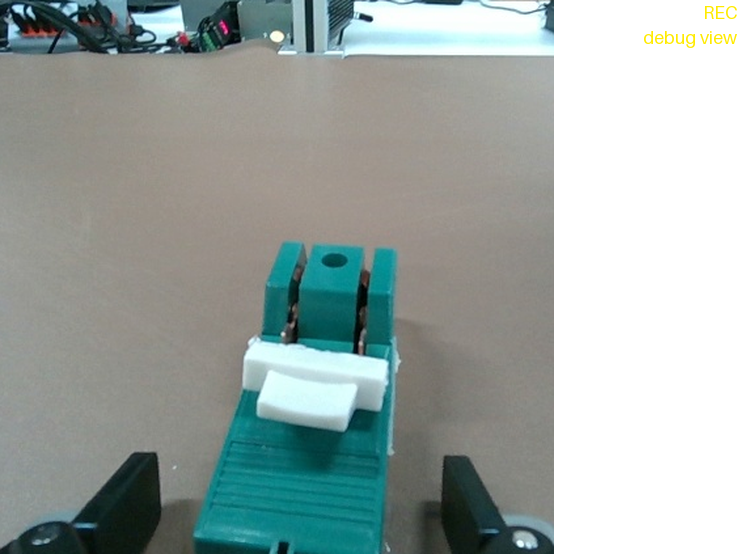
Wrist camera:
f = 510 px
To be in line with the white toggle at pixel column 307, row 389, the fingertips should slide 0.4 centimeters right.
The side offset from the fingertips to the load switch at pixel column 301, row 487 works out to 0.3 centimeters right.
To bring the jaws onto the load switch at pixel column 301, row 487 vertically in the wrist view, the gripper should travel 1.9 centimeters up.
